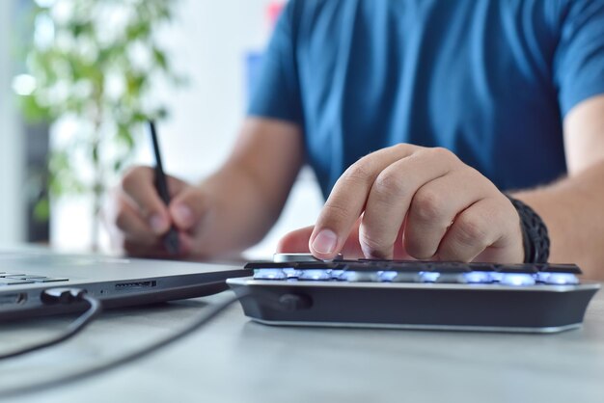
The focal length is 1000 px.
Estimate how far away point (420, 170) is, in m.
0.46
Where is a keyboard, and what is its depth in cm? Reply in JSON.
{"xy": [415, 295], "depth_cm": 38.6}
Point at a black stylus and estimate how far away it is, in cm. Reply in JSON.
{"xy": [163, 192], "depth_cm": 77.4}
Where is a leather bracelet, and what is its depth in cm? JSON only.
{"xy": [532, 233], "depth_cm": 52.5}
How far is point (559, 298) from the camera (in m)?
0.38
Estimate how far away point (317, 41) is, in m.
1.04
